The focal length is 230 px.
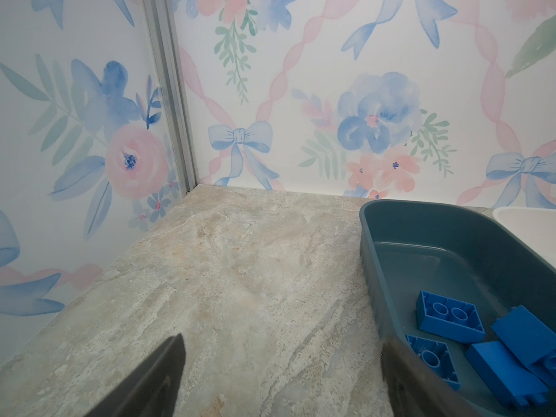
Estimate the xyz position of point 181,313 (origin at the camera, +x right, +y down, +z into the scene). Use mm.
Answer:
(-101, 104, 247)

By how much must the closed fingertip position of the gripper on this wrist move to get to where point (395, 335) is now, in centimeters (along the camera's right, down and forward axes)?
(7.9, 2.8, 6.4)

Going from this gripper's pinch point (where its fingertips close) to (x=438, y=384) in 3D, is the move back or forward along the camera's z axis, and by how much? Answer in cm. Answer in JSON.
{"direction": "back", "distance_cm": 2.9}

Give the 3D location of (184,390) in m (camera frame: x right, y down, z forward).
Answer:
(-0.075, 0.137, 0.187)

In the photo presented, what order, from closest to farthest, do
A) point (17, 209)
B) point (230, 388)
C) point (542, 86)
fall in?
1. point (230, 388)
2. point (17, 209)
3. point (542, 86)

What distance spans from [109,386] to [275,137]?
1.425 feet

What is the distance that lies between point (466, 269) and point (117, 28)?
58.7cm

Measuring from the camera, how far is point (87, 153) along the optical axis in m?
0.33

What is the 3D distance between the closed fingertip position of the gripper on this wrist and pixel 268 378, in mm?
130

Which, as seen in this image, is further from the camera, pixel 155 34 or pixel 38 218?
pixel 155 34

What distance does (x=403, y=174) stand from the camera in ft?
1.59

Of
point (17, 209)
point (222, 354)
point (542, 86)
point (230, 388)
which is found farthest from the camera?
point (542, 86)

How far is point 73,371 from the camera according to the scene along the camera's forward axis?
0.655 ft

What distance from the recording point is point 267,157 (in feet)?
1.70

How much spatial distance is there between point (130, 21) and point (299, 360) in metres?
0.51

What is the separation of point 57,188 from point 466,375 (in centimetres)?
47.1

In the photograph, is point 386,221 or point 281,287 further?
point 386,221

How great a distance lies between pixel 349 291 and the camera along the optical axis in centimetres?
27.2

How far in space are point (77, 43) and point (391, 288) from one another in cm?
48.2

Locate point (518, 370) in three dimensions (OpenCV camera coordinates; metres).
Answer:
(0.195, 0.123, 0.182)

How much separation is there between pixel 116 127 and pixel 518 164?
2.351 feet

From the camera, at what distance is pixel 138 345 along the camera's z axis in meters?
0.22

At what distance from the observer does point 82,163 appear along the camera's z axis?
32.4 centimetres

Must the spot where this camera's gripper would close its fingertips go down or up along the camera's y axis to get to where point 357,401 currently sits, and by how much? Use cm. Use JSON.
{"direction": "down", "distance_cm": 8.9}

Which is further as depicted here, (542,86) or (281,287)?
(542,86)

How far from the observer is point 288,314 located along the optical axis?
247mm

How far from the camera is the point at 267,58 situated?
1.449 ft
